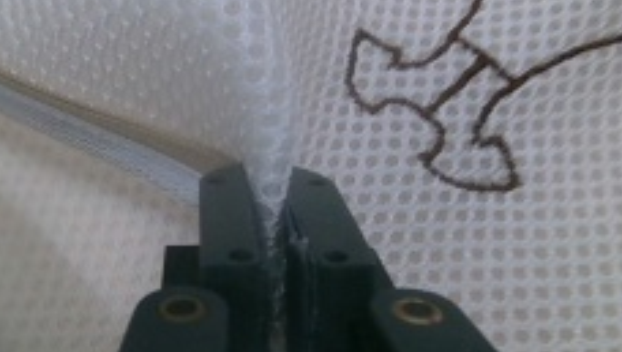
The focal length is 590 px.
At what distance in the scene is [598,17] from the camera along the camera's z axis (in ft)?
0.47

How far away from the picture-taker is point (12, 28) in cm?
11.7

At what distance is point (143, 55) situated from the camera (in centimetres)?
11.0

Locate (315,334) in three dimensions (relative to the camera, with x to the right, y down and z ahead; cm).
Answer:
(0.0, 2.0, 7.6)

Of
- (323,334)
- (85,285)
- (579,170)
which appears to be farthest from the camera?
(579,170)

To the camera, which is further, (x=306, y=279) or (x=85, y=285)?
(x=85, y=285)

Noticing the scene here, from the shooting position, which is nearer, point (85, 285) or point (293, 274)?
point (293, 274)

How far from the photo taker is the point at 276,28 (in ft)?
0.35

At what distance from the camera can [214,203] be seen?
0.293 feet

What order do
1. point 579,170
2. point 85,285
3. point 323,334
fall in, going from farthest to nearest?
1. point 579,170
2. point 85,285
3. point 323,334

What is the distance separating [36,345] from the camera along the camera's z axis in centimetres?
9.9

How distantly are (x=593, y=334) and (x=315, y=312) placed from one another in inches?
2.38

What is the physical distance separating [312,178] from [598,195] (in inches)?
2.32

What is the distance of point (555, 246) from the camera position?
0.12 metres

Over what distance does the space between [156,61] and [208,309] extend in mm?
60

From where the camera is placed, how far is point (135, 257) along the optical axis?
111 mm

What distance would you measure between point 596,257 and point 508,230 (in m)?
0.01

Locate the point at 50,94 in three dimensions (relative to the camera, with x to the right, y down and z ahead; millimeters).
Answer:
(-56, -18, 119)

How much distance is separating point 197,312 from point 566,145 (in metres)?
0.09

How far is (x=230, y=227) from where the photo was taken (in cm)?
8.3

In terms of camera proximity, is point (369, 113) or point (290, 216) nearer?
point (290, 216)

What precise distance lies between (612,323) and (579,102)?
4.7cm

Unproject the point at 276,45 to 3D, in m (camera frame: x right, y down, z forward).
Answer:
(-0.006, -0.023, 0.105)
